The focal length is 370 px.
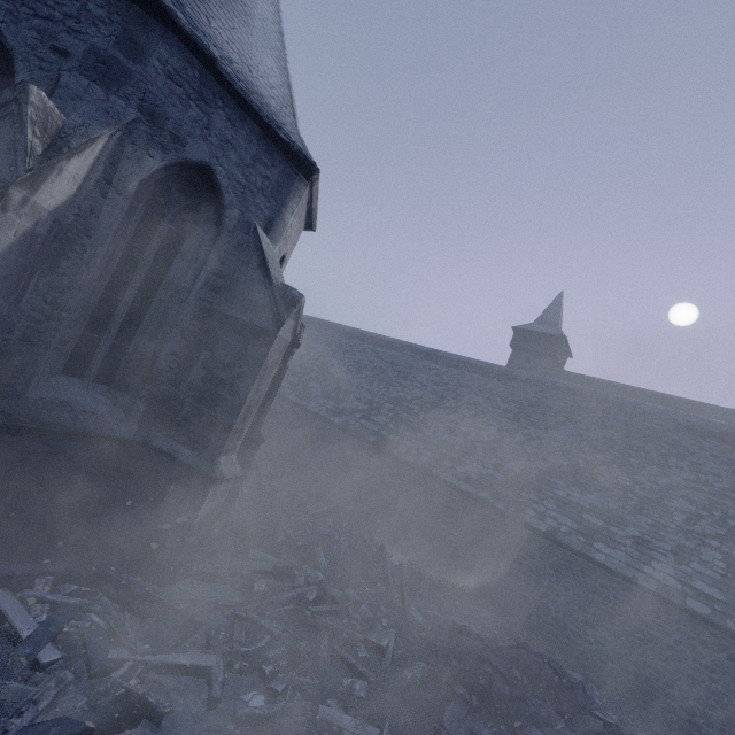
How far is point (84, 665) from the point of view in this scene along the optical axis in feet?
14.3

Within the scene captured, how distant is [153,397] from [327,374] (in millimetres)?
15451

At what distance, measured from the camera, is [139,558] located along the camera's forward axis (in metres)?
5.43

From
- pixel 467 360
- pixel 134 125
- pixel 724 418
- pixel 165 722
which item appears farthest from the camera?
pixel 724 418

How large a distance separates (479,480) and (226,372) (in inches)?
397

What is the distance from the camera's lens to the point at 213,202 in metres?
5.70

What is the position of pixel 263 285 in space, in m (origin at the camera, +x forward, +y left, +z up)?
(5.99, 1.69, 1.34)

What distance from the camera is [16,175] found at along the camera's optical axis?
3293 mm

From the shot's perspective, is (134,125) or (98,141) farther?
(134,125)

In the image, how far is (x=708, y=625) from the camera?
27.6ft

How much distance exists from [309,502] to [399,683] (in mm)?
6986

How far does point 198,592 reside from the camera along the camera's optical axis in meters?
5.66

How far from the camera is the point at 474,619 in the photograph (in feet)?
31.3

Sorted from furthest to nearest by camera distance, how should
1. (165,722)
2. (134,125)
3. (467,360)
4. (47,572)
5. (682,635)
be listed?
1. (467,360)
2. (682,635)
3. (47,572)
4. (134,125)
5. (165,722)

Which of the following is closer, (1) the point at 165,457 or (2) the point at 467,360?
(1) the point at 165,457

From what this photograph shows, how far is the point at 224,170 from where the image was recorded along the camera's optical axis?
18.2 feet

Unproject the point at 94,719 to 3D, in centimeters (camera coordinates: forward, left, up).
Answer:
(367, 273, -352)

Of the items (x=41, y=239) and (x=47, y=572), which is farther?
(x=47, y=572)

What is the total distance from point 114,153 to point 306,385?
16100mm

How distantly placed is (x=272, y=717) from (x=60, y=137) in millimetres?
6973

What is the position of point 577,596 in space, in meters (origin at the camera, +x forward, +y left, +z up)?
(10.02, -5.72, -6.25)

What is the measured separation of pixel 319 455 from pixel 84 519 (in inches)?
460

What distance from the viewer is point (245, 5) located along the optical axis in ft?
20.3
